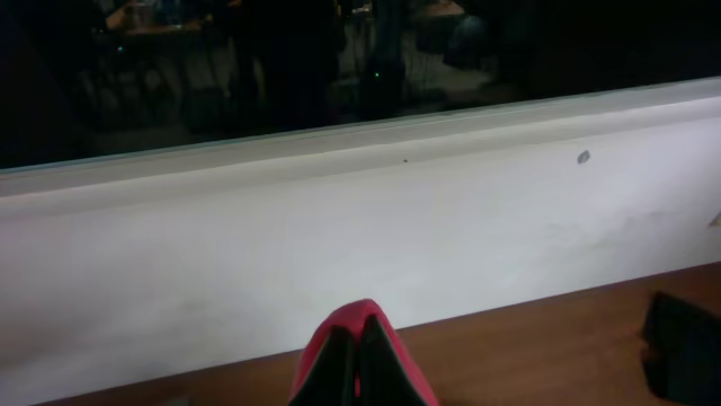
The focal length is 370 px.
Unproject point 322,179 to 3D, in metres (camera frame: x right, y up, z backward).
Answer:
(-0.043, 0.026, -0.404)

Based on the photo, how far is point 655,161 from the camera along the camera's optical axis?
500 millimetres

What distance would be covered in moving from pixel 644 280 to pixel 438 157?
596mm

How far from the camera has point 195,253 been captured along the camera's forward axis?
1.421ft

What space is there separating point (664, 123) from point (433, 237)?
0.323 meters

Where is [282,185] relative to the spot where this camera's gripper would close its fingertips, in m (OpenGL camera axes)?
(-0.085, 0.054, -0.303)

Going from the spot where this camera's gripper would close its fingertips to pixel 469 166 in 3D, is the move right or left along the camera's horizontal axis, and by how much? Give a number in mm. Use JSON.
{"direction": "right", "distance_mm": 129}

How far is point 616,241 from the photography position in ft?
2.016

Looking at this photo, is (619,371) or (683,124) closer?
(683,124)

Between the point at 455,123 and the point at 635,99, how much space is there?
0.241 meters

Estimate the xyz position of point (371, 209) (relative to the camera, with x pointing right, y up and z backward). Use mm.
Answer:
(12, -7, -447)

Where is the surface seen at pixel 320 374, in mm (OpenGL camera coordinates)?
(-7, -30, -63)

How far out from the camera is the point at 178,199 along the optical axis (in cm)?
38.3

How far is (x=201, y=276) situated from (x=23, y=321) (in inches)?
8.71

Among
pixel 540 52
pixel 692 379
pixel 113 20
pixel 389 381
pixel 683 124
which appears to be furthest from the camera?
pixel 692 379

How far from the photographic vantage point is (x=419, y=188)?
0.441 meters

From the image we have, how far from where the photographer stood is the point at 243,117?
0.393 metres

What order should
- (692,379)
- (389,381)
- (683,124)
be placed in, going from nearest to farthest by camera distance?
(389,381)
(683,124)
(692,379)

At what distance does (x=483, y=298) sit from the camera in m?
0.641

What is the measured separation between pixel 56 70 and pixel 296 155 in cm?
23.0

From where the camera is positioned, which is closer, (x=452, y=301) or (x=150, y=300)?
(x=150, y=300)

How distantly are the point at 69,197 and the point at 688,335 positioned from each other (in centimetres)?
91.9

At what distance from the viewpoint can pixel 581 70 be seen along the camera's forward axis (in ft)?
1.431

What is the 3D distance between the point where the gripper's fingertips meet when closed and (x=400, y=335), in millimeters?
585

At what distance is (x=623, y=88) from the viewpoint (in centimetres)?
46.3

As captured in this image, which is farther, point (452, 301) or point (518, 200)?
point (452, 301)

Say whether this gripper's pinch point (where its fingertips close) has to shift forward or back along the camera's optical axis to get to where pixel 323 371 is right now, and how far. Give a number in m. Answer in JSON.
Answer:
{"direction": "back", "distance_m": 0.031}
